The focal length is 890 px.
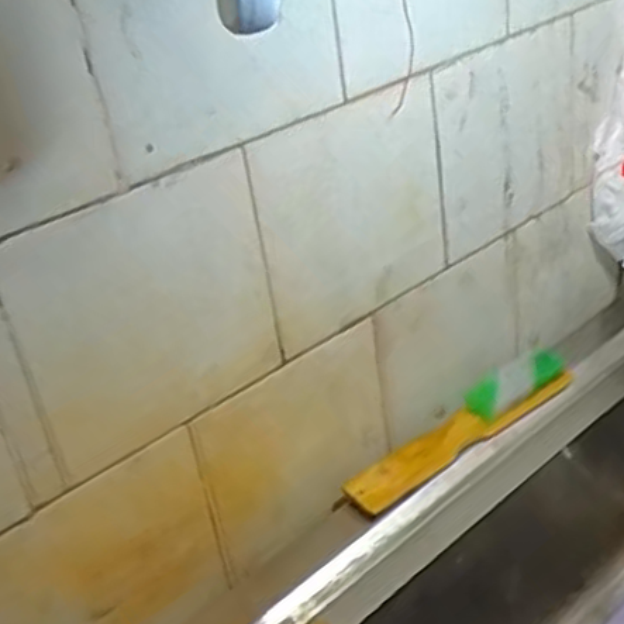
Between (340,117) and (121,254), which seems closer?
(121,254)

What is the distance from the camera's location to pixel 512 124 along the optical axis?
24.86 inches

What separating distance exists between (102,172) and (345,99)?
6.33 inches

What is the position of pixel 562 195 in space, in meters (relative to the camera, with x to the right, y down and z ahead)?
(0.203, -0.095, 0.702)

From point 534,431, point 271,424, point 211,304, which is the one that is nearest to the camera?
point 211,304

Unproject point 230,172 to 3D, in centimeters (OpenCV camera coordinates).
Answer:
(-4.5, -7.8, 49.7)

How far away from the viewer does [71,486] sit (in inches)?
19.86

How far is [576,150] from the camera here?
69.1 centimetres

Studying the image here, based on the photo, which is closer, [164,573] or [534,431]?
[164,573]

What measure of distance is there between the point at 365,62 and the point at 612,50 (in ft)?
0.843

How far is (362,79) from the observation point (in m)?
0.533

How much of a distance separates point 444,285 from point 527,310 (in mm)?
112

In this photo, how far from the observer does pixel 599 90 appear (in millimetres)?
689

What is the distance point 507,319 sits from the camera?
2.345ft

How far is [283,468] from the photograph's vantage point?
0.595 meters

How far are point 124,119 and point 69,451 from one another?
183 millimetres

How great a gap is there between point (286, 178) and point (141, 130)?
10.2cm

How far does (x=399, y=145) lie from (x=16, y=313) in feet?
0.852

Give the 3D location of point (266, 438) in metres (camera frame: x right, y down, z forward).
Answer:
(-0.028, 0.081, 0.581)

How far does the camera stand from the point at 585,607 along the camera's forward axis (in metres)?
0.744

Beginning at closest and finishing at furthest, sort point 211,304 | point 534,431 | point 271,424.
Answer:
point 211,304, point 271,424, point 534,431

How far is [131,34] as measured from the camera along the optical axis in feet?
1.414

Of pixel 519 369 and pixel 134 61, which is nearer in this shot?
pixel 134 61
